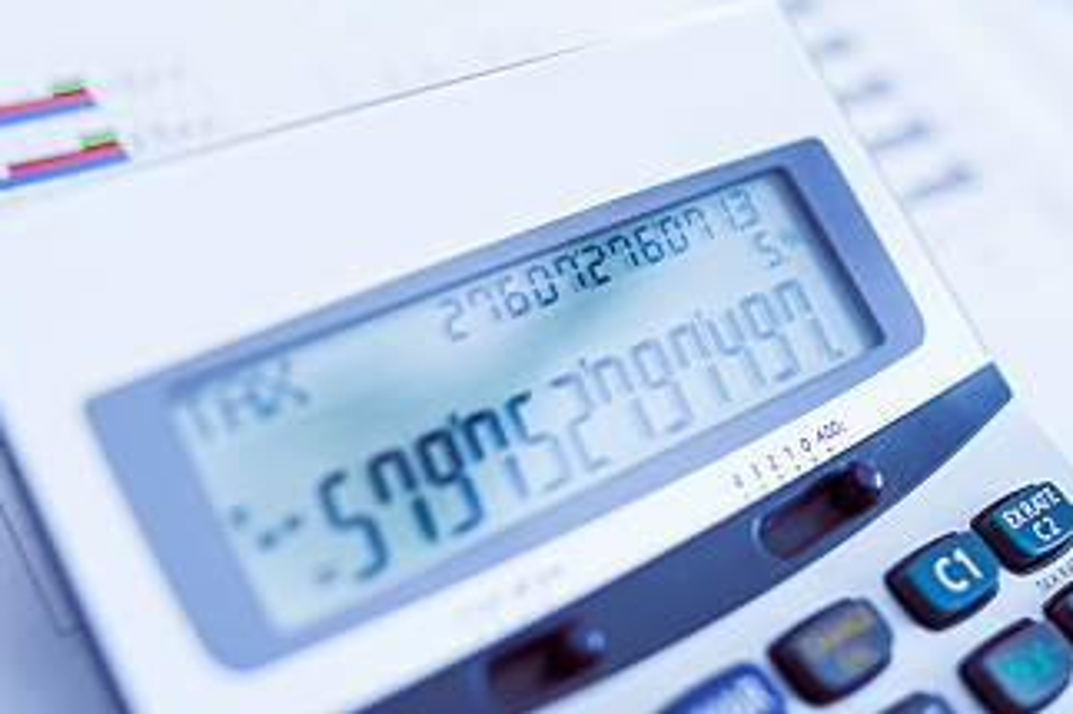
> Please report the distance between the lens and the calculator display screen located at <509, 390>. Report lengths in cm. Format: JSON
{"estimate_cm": 14.5}
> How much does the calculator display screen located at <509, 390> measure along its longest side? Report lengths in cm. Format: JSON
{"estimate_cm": 6.8}
